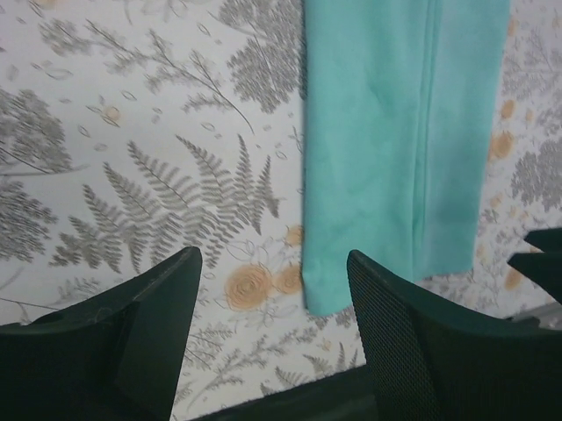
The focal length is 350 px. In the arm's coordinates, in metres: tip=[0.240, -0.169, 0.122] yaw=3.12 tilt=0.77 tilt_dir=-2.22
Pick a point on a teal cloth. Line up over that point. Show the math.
Teal cloth: pixel (405, 70)
Where the gripper would land: (196, 202)
Error right in the picture: about 0.169 m
Error up in the picture: about 0.094 m
Picture right, in the arm's axes = (cos(yaw), sin(yaw)) = (cos(3.12), sin(3.12)) = (-1.000, 0.022)
Picture up, in the arm's axes = (-sin(yaw), cos(yaw)) = (-0.022, -1.000)
Move = error right * picture right + error up * picture up = 0.169 * (-1.000, 0.022) + 0.094 * (-0.022, -1.000) = (-0.171, -0.090) m
Goal = tip + move = (0.240, -0.169) + (-0.171, -0.090) = (0.069, -0.259) m
Length of the move = sqrt((-0.171)^2 + (-0.090)^2) = 0.193 m
Lined up to begin with (within 0.02 m)? 0.193 >= 0.02, so no
